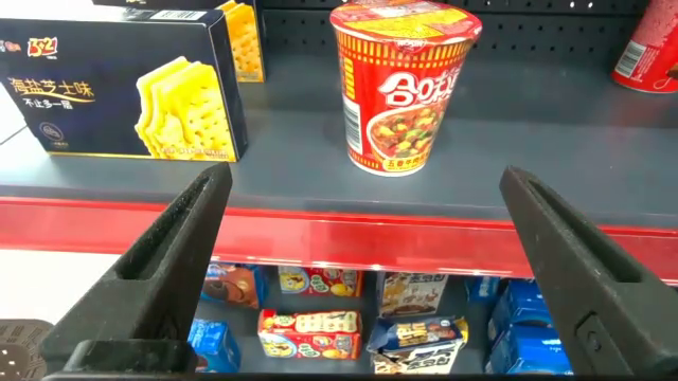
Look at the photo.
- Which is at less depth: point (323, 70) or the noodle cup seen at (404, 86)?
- Should be the noodle cup seen at (404, 86).
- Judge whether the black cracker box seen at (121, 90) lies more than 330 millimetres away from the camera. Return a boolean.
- False
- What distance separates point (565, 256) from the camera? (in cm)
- That's 8.9 centimetres.
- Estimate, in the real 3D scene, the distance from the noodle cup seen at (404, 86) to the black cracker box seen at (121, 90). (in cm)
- They're about 18.9 centimetres apart.
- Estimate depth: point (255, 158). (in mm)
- 270 millimetres, roughly.
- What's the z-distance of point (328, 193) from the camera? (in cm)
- I'd estimate 23.8 centimetres.
